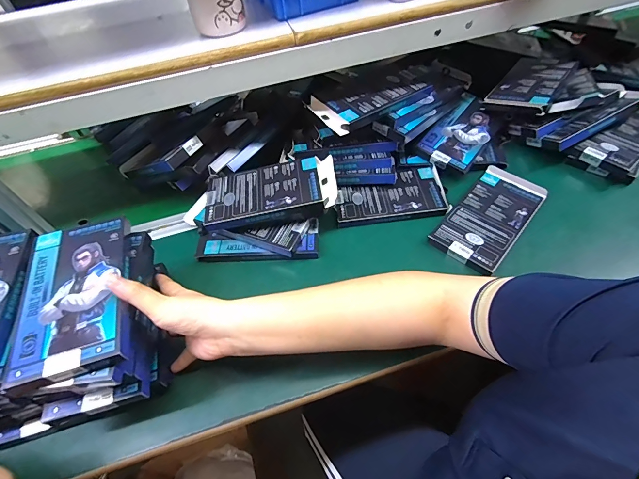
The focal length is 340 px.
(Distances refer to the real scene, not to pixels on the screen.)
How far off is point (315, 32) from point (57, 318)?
0.42m

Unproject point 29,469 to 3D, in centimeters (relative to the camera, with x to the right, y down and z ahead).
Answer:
(-32.9, 26.1, 38.8)

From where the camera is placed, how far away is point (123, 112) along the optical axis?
16.96 inches

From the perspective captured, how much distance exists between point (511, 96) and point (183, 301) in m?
0.58

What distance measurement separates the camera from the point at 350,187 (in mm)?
550

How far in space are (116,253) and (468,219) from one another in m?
0.45

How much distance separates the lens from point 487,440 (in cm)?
27.3

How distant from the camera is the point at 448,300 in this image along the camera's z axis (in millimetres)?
332

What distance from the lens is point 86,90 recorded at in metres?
0.40

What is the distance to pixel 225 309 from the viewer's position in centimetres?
33.5

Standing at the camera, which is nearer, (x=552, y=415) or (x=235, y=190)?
(x=552, y=415)

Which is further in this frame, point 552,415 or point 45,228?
point 45,228

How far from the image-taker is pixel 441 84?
24.60 inches

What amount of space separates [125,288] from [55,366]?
8.2 cm

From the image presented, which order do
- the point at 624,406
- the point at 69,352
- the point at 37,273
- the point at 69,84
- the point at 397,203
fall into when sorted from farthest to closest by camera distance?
the point at 397,203 → the point at 69,84 → the point at 37,273 → the point at 69,352 → the point at 624,406

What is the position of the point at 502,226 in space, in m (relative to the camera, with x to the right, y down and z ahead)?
(0.259, -0.019, 0.486)

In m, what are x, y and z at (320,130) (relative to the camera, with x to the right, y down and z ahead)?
(0.002, -0.169, 0.532)

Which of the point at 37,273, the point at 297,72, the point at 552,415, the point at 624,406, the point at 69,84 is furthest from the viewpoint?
the point at 297,72

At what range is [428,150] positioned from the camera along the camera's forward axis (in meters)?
0.56

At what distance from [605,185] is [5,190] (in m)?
0.86

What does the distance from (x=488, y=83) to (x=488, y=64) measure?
0.109 ft

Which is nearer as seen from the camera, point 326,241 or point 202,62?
point 202,62

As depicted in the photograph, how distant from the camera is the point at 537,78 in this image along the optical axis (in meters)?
0.58
